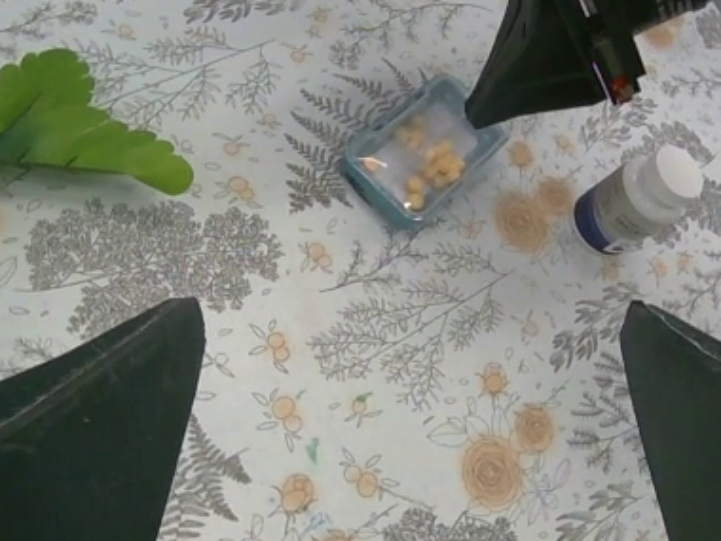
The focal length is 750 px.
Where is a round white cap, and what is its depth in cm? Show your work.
Location: (672, 171)
Edges: (655, 154), (692, 200)
Apparent span = sqrt((692 - 655)^2 + (200 - 154)^2) = 59 px
True span: about 3.7 cm
Distance from the camera = focal length * true span / apparent span = 750 * 3.7 / 59 = 47.0 cm
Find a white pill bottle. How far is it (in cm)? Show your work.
Location: (644, 196)
Edges: (578, 231), (698, 167)
Apparent span = sqrt((698 - 578)^2 + (231 - 167)^2) = 136 px
True span: about 9.2 cm
Distance from the camera = focal length * true span / apparent span = 750 * 9.2 / 136 = 50.7 cm
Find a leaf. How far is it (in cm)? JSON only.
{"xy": [48, 80], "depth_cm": 40.5}
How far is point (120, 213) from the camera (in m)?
0.399
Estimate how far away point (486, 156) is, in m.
0.501
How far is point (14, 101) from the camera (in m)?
0.393
